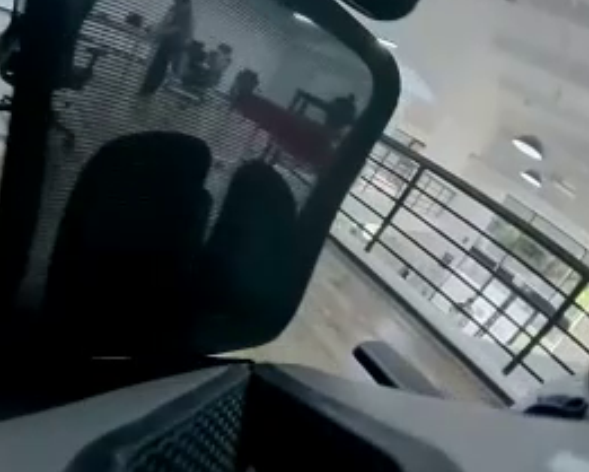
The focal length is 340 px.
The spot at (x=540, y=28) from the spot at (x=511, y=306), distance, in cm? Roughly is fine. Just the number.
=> 341
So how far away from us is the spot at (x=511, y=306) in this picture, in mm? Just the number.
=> 2465
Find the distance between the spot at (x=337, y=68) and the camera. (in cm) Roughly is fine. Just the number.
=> 44
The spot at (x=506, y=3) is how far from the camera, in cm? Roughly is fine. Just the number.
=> 343
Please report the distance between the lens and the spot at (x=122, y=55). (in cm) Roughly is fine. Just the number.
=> 26
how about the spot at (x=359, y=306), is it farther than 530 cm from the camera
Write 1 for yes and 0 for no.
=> 0
